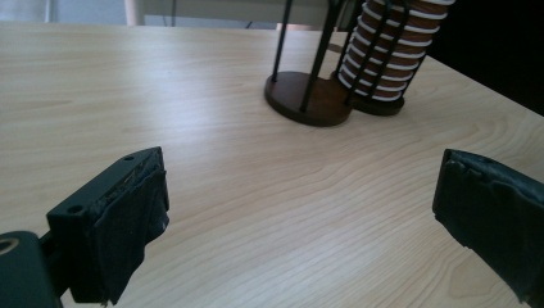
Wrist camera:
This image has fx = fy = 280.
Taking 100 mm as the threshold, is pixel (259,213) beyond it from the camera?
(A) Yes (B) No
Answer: (A) Yes
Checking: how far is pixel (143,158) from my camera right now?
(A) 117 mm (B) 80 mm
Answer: (B) 80 mm
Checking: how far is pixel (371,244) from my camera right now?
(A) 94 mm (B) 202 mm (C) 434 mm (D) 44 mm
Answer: (B) 202 mm
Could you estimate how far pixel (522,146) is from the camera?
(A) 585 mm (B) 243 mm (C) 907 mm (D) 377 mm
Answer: (D) 377 mm
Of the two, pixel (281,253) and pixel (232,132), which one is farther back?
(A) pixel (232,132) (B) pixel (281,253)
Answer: (A) pixel (232,132)
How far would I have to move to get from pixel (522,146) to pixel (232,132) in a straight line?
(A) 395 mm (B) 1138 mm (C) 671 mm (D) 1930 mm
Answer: (A) 395 mm
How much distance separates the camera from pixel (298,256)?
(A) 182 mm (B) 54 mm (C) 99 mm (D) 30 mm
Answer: (A) 182 mm
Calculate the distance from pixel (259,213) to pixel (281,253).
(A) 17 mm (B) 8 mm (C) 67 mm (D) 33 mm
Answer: (D) 33 mm
